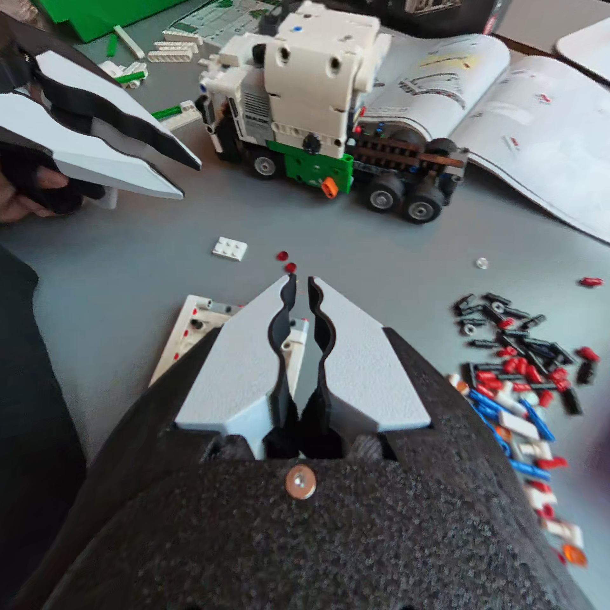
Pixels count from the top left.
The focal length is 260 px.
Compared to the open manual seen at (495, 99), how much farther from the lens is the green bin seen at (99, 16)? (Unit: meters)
approximately 0.089 metres
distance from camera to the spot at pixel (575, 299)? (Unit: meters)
approximately 0.187 metres
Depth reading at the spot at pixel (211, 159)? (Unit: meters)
approximately 0.257 metres
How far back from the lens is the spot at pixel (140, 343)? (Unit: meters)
approximately 0.186 metres
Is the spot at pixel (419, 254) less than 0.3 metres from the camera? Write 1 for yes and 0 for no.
1
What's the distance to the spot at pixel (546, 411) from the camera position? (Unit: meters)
approximately 0.160 metres
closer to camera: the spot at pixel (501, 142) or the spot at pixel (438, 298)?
the spot at pixel (438, 298)
